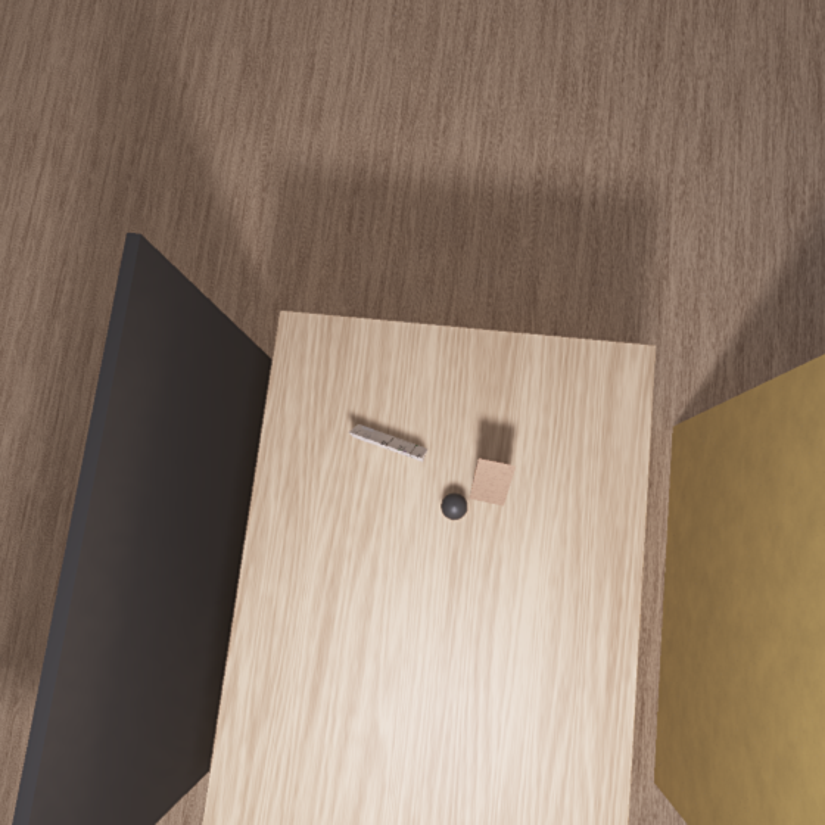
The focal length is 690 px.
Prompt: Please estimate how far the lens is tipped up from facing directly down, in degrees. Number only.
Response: 10

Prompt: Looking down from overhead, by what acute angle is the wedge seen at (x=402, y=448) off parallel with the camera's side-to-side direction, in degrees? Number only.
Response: 20

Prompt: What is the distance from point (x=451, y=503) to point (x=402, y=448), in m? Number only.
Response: 0.113

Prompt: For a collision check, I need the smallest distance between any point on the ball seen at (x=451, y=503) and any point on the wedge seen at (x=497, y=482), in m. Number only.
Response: 0.012

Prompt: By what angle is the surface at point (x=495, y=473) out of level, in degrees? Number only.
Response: 63

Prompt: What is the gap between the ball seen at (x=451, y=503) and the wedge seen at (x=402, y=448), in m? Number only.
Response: 0.066

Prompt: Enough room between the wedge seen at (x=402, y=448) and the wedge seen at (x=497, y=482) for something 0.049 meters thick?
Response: Yes

